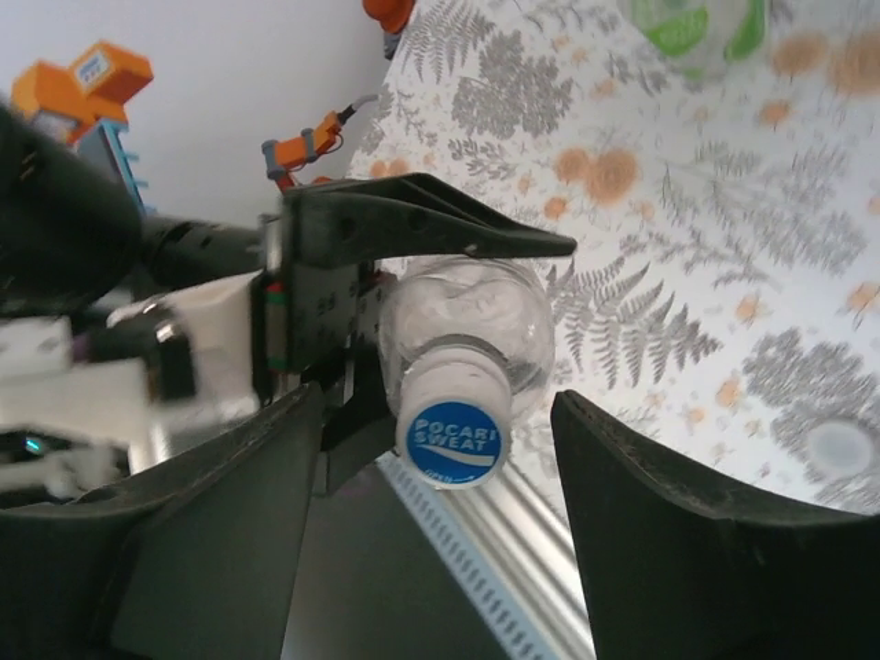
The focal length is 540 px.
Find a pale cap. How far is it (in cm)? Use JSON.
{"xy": [839, 446], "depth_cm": 32.0}
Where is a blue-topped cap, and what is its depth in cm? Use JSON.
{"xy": [453, 437], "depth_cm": 13.5}
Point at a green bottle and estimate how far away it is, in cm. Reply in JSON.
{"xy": [690, 28], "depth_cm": 32.2}
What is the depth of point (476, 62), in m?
0.56
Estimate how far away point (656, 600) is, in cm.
7.7
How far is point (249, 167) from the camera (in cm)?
71.0
